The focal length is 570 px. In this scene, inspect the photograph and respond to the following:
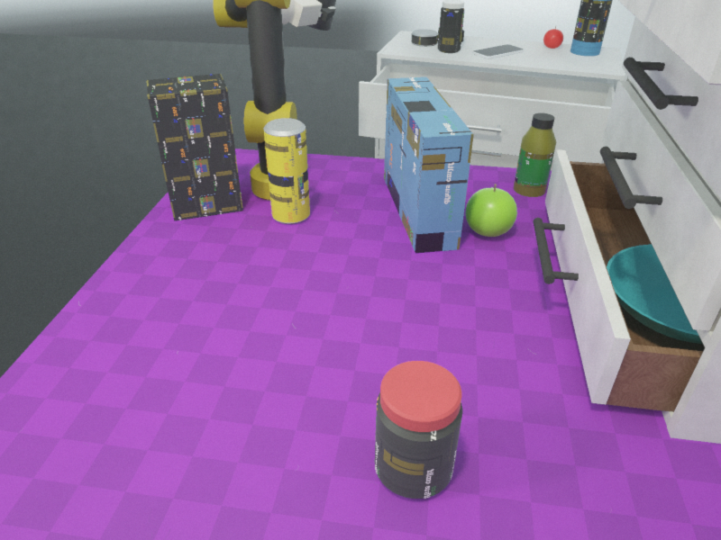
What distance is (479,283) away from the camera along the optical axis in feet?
2.225

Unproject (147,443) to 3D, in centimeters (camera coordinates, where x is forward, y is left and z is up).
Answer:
(49.1, 18.3, -14.9)

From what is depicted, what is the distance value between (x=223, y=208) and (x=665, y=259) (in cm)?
55.4

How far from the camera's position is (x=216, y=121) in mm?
731

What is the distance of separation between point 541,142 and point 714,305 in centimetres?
42.5

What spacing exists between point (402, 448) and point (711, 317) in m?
0.259

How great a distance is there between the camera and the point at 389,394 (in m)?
0.411

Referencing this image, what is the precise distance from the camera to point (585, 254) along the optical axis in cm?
57.9

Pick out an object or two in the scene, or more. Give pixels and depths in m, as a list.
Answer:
- box [196, 145]: 0.740 m
- jar [417, 428]: 0.399 m
- bottle [535, 157]: 0.817 m
- can [287, 170]: 0.734 m

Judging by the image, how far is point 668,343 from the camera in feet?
1.886

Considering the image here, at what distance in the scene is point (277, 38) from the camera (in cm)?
73.6

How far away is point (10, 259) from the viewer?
7.646ft

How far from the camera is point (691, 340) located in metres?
0.544

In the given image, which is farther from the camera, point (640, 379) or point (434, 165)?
point (434, 165)

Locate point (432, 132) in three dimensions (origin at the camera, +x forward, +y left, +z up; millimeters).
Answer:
(647, -81, 155)

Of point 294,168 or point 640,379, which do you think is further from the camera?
point 294,168

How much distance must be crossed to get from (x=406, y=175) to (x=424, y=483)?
41.8cm

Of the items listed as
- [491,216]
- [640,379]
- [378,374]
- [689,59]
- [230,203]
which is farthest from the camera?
[230,203]
